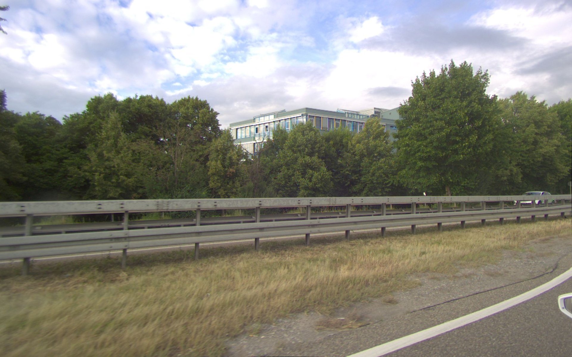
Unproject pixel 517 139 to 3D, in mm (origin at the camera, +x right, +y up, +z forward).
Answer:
(26920, 4666, 34515)

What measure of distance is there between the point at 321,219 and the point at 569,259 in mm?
4981

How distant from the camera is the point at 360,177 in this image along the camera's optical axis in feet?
118

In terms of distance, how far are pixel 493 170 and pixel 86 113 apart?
137 ft

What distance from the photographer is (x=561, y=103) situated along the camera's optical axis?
135 feet

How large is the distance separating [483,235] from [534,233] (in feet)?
6.20

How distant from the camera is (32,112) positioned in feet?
91.0

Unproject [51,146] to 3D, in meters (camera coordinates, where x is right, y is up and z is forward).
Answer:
(-21.30, 2.97, 26.38)

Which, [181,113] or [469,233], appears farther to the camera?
[181,113]

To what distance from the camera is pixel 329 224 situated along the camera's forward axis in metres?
7.19

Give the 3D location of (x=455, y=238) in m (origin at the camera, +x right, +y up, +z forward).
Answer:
(4.35, -1.45, 7.64)

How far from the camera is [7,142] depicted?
71.3ft

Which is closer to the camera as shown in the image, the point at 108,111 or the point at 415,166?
the point at 108,111

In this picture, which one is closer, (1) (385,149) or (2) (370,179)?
(1) (385,149)

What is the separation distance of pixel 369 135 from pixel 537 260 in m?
32.2

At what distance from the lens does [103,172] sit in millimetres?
24046

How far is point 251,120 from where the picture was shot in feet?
186

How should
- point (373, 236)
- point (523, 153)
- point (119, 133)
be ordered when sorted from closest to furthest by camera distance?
point (373, 236)
point (119, 133)
point (523, 153)

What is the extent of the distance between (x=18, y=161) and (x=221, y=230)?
26.1 metres

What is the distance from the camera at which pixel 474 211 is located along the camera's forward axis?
1036cm

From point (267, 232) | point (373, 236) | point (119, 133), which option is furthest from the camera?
point (119, 133)

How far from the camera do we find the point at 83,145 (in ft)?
92.4

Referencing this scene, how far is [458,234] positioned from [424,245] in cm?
219
